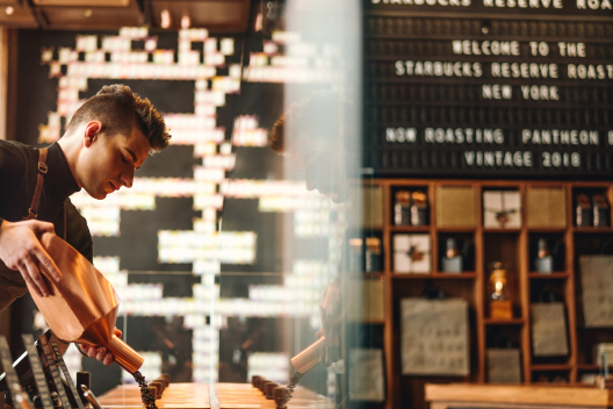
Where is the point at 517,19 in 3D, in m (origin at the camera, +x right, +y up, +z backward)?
(1.04, 0.91, -3.14)

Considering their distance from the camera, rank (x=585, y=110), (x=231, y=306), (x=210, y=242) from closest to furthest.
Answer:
(x=231, y=306), (x=585, y=110), (x=210, y=242)

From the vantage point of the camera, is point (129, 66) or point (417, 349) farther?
point (129, 66)

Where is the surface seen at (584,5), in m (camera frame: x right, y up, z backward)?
(1.37, 0.98, -3.16)

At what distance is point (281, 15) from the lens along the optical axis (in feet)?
2.62

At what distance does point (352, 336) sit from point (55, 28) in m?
3.95

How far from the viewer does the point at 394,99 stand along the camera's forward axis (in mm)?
3084

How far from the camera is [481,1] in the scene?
3.17 meters

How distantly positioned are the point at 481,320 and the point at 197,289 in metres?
1.58

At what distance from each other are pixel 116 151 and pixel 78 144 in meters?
0.09

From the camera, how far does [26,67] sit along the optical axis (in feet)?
12.6

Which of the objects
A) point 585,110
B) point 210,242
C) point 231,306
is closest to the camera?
point 231,306

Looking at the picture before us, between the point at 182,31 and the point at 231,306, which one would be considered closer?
the point at 231,306

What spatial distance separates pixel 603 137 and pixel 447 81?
78 cm

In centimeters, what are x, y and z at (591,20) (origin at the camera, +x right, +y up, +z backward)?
(140, 90, -314)

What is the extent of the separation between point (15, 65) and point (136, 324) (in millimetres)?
1768

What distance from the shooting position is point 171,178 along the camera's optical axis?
3.78 m

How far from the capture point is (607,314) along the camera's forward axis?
3.27m

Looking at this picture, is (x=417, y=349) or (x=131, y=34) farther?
(x=131, y=34)

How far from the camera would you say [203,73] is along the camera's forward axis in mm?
3903

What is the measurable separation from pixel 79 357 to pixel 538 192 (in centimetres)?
265

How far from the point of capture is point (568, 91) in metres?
3.09

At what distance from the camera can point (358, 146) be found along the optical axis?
1.42ft
